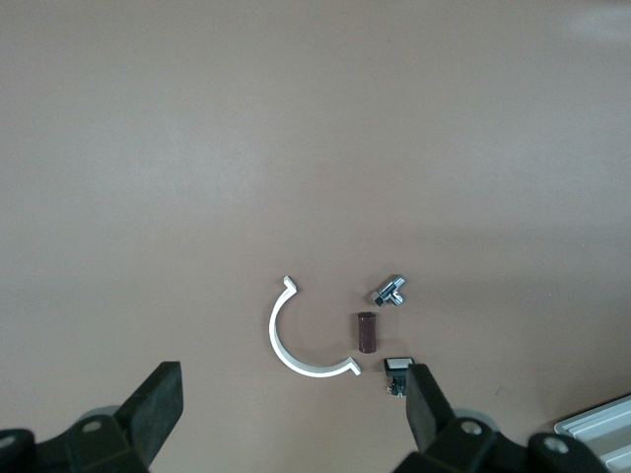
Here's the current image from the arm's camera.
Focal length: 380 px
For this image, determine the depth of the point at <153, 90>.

Maybe 59.7 centimetres.

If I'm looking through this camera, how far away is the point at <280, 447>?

I'd estimate 66.5 centimetres.

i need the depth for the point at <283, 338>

64.3 centimetres, roughly.

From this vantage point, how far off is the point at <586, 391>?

About 64.9 centimetres.

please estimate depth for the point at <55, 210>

It's 62.0 centimetres away.

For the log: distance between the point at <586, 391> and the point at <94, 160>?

It comes to 90.8 centimetres.

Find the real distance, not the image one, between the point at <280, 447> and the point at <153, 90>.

I get 63.4 centimetres.

